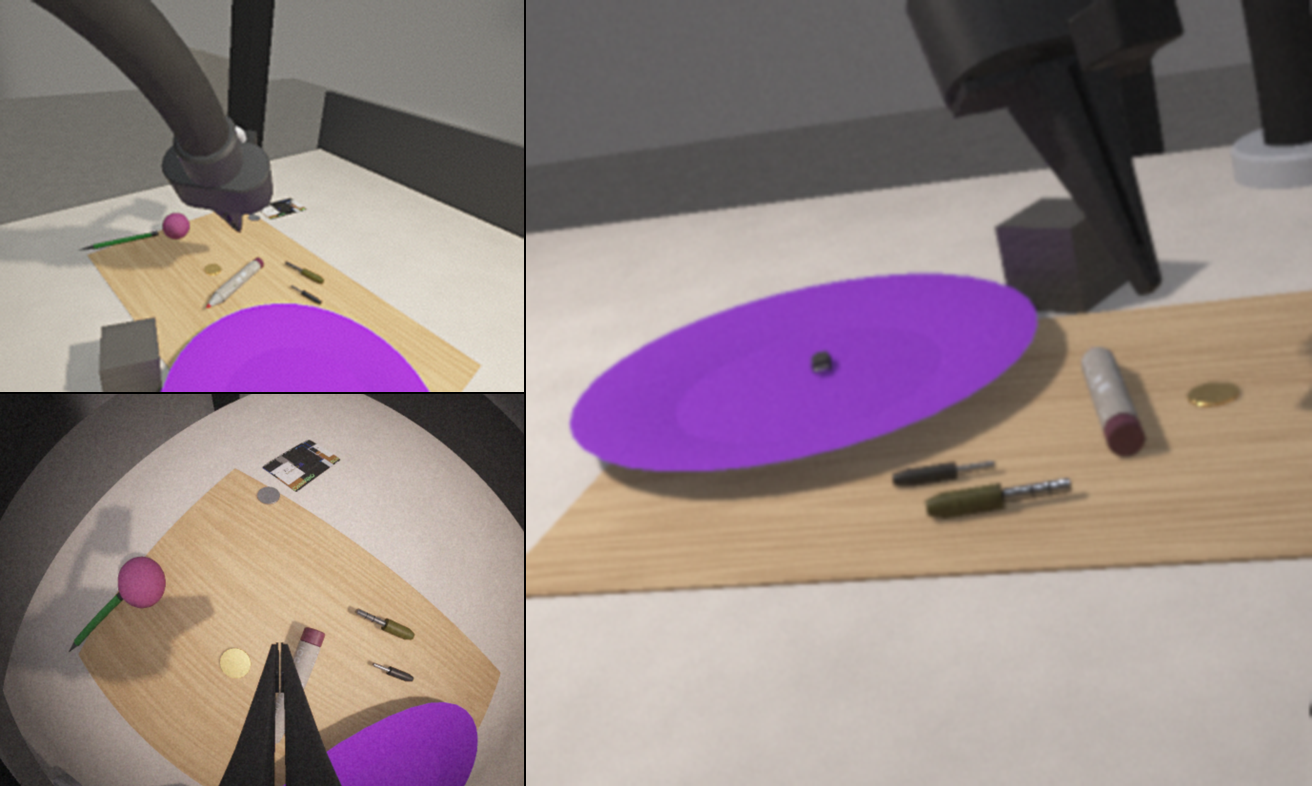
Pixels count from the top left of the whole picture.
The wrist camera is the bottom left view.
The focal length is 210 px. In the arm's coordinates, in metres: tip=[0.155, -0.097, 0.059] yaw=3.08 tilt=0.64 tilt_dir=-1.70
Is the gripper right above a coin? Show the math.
Coin: pixel (236, 662)
Spot straight below the gripper: (275, 646)
Gap right in the picture ≈ -0.031 m
Gap up in the picture ≈ -0.013 m
Picture right, in the arm's axes = (cos(yaw), sin(yaw)) = (cos(3.08), sin(3.08)) = (-0.998, 0.062)
Picture up, in the arm's axes = (-sin(yaw), cos(yaw)) = (-0.062, -0.998)
Move = gap right × picture right + gap up × picture up = -0.031 × (-0.998, 0.062) + (-0.013) × (-0.062, -0.998) = (0.032, 0.011) m
New position = tip + move = (0.155, -0.097) + (0.032, 0.011) = (0.187, -0.086) m
Length of the move = √(0.032² + 0.011²) = 0.034 m
Lined up (within 0.02 m)? 0.034 ≥ 0.02, so no
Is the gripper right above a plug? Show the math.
Plug: pixel (386, 625)
Spot straight below the gripper: (275, 646)
Gap right in the picture ≈ 0.091 m
Gap up in the picture ≈ 0.012 m
Picture right, in the arm's axes = (cos(yaw), sin(yaw)) = (cos(3.08), sin(3.08)) = (-0.998, 0.062)
Picture up, in the arm's axes = (-sin(yaw), cos(yaw)) = (-0.062, -0.998)
Move = gap right × picture right + gap up × picture up = 0.091 × (-0.998, 0.062) + 0.012 × (-0.062, -0.998) = (-0.092, -0.006) m
New position = tip + move = (0.155, -0.097) + (-0.092, -0.006) = (0.063, -0.103) m
Length of the move = √((-0.092)² + (-0.006)²) = 0.092 m
Lined up (within 0.02 m)? 0.092 ≥ 0.02, so no
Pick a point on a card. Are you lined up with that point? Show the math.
Card: pixel (301, 464)
Spot straight below the gripper: (275, 646)
Gap right in the picture ≈ 0.029 m
Gap up in the picture ≈ 0.193 m
Picture right, in the arm's axes = (cos(yaw), sin(yaw)) = (cos(3.08), sin(3.08)) = (-0.998, 0.062)
Picture up, in the arm's axes = (-sin(yaw), cos(yaw)) = (-0.062, -0.998)
Move = gap right × picture right + gap up × picture up = 0.029 × (-0.998, 0.062) + 0.193 × (-0.062, -0.998) = (-0.041, -0.191) m
New position = tip + move = (0.155, -0.097) + (-0.041, -0.191) = (0.114, -0.288) m
Length of the move = √((-0.041)² + (-0.191)²) = 0.195 m
Lined up (within 0.02 m)? 0.195 ≥ 0.02, so no
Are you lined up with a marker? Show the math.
Marker: pixel (304, 669)
Spot straight below the gripper: (275, 646)
Gap right in the picture ≈ 0.019 m
Gap up in the picture ≈ -0.016 m
Picture right, in the arm's axes = (cos(yaw), sin(yaw)) = (cos(3.08), sin(3.08)) = (-0.998, 0.062)
Picture up, in the arm's axes = (-sin(yaw), cos(yaw)) = (-0.062, -0.998)
Move = gap right × picture right + gap up × picture up = 0.019 × (-0.998, 0.062) + (-0.016) × (-0.062, -0.998) = (-0.018, 0.017) m
New position = tip + move = (0.155, -0.097) + (-0.018, 0.017) = (0.137, -0.080) m
Length of the move = √((-0.018)² + 0.017²) = 0.025 m
Lined up (within 0.02 m)? 0.025 ≥ 0.02, so no
